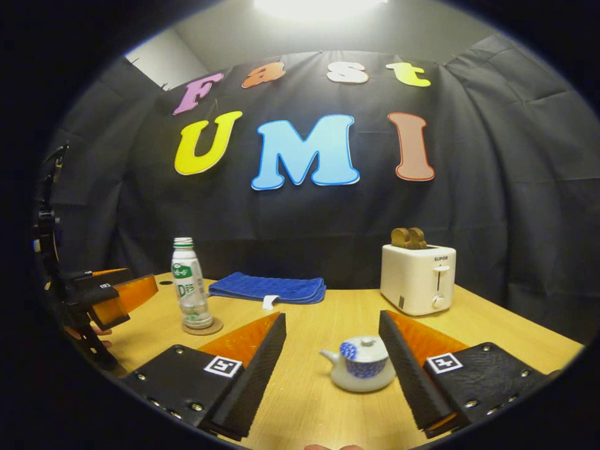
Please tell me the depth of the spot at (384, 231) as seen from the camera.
About 58.6 cm.

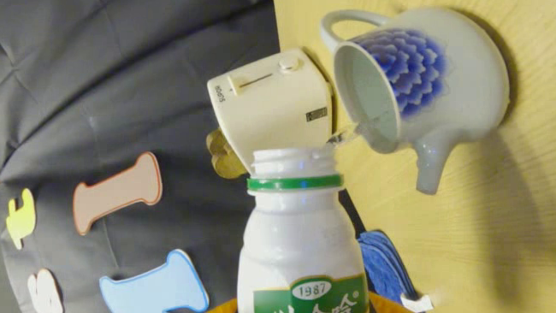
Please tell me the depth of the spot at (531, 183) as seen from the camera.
About 10.5 cm.

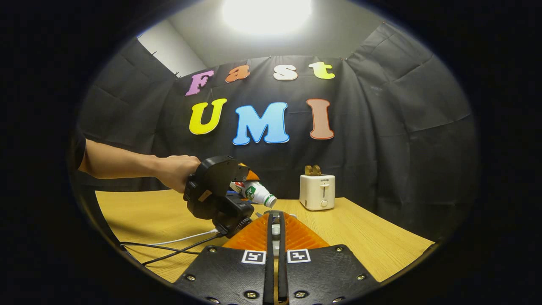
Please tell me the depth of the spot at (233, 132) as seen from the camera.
About 83.5 cm.

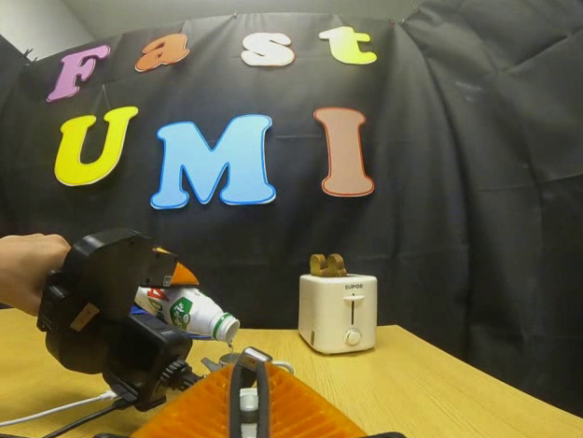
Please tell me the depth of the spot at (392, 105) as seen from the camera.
About 86.9 cm.

